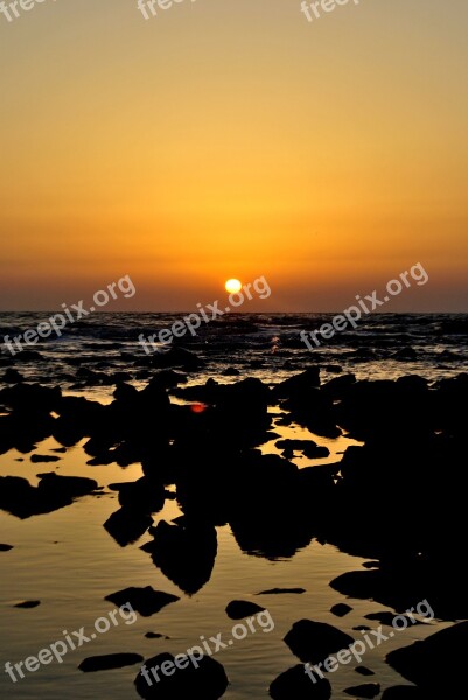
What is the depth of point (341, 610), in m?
9.70
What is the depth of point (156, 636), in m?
8.91
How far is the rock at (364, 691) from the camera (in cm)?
769.9
